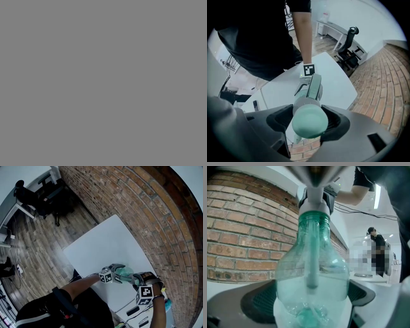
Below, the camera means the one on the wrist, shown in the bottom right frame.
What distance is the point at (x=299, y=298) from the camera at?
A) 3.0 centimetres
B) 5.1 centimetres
B
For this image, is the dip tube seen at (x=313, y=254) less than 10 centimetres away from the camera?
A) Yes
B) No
A
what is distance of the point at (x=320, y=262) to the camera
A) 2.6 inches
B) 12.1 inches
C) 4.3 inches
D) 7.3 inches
A
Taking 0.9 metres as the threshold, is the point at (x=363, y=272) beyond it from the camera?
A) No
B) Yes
A
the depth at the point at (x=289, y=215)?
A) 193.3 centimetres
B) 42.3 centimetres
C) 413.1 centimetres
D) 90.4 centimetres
B
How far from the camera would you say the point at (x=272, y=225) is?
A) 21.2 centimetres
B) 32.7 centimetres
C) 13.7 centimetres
B
